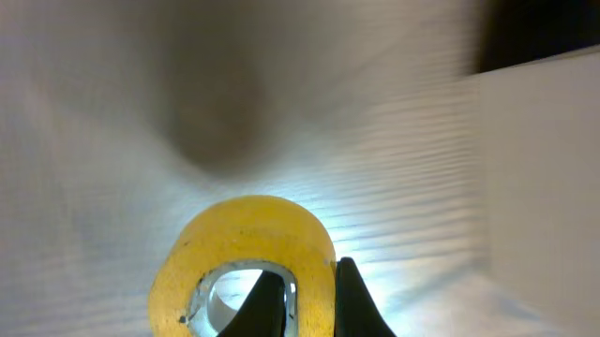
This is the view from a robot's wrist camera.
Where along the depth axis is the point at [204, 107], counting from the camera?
approximately 5.9 in
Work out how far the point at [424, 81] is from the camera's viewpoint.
approximately 6.6 in
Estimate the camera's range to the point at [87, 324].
approximately 6.3 in
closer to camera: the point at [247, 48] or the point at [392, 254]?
the point at [247, 48]
